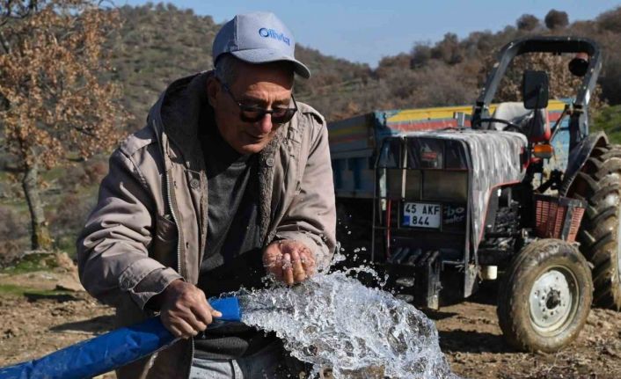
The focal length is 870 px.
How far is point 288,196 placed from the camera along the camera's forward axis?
2889 millimetres

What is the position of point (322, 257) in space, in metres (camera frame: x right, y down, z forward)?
(0.04, 0.23, 2.92)

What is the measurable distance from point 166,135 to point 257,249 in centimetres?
51

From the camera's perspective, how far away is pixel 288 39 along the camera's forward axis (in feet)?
9.00

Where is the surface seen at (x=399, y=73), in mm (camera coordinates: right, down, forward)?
(4851, -6308, 47031)

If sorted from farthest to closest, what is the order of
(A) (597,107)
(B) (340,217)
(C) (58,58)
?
(A) (597,107)
(C) (58,58)
(B) (340,217)

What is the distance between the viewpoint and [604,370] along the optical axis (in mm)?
6262

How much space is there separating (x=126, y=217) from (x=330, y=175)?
0.80 m

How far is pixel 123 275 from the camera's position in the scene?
2.51 m

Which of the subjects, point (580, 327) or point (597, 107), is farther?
point (597, 107)

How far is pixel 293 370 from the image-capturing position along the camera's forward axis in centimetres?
298

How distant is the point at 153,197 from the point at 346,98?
44.3m

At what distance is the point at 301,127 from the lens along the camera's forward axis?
2896 millimetres

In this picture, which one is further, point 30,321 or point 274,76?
point 30,321

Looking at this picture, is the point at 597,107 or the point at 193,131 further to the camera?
the point at 597,107

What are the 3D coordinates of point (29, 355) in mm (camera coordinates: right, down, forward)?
(-2437, 1442, 7508)

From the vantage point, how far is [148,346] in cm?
254

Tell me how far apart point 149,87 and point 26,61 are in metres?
36.4

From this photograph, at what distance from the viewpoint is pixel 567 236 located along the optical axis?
748 centimetres

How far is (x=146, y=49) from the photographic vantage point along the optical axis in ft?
194

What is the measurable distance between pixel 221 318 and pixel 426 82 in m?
40.3

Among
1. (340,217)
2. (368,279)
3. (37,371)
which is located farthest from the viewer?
(340,217)

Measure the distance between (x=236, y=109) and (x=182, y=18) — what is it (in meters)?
67.5
